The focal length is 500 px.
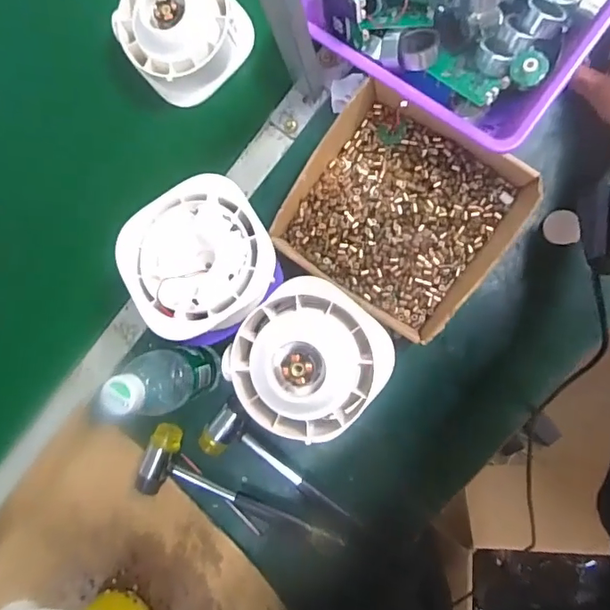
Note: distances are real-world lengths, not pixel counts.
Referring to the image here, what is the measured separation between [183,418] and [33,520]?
25.4 centimetres

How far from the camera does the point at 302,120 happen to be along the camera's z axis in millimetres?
567

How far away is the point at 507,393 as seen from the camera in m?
0.547

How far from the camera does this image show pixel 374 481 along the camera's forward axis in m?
0.562

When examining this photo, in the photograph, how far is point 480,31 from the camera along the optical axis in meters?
0.468

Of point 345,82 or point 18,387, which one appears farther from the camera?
point 18,387

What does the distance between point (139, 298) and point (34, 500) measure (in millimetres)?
367

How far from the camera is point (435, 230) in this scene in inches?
20.30

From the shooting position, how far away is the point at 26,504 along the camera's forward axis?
2.107ft

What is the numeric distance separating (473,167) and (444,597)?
43.5 centimetres

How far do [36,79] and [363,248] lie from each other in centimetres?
58.1

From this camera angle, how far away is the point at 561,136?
0.530m

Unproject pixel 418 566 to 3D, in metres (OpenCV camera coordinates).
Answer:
(0.117, 0.269, 0.511)

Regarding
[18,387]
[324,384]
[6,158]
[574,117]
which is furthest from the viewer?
[18,387]

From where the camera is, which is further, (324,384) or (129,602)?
(129,602)

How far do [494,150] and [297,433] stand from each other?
0.322 m

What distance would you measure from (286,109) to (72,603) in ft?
2.168

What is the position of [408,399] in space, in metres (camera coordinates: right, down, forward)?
(0.120, 0.109, 0.575)

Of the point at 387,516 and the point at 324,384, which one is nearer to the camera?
the point at 324,384

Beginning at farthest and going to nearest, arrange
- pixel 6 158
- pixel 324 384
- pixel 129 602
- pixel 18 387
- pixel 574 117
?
pixel 18 387 → pixel 6 158 → pixel 129 602 → pixel 574 117 → pixel 324 384

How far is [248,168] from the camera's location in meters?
0.582

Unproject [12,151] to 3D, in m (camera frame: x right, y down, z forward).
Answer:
(-0.479, -0.251, 0.812)

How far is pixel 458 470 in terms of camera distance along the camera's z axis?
54.4cm
